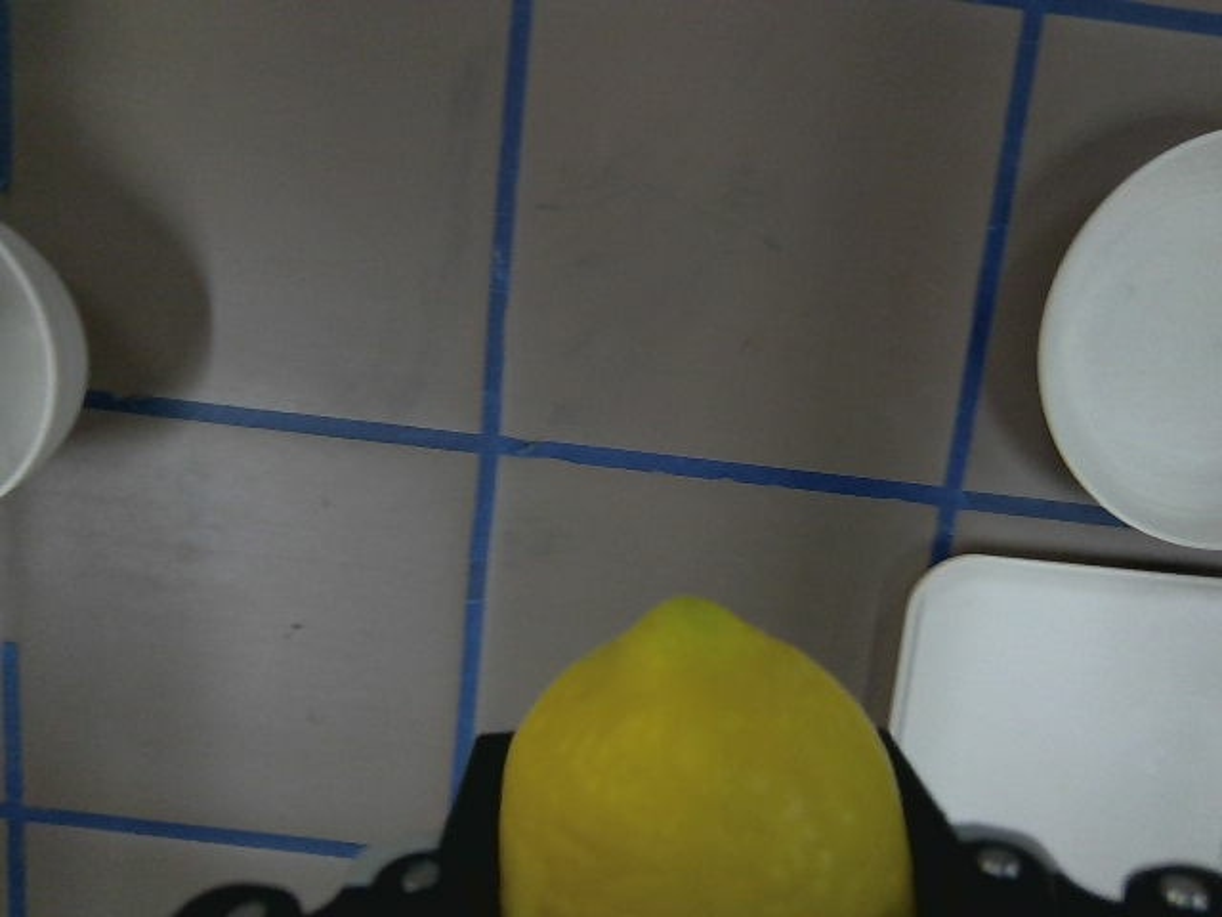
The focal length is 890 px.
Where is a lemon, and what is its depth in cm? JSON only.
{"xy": [697, 774], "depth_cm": 10.4}
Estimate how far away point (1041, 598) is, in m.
0.466
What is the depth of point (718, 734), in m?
0.108
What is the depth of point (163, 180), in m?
0.429
